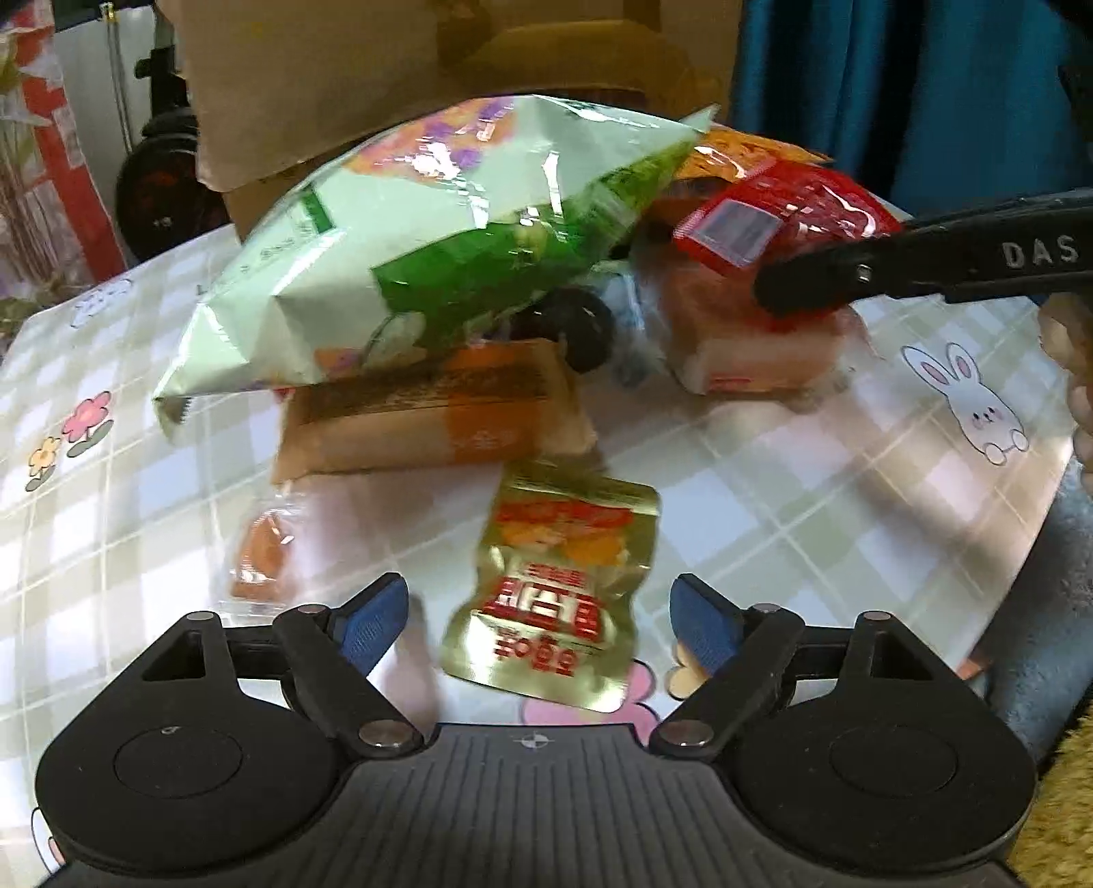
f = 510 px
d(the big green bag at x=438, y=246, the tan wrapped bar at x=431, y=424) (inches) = 2.9
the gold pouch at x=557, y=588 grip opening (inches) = 2.1
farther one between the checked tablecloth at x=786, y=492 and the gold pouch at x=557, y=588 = checked tablecloth
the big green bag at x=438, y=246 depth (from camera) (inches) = 4.7
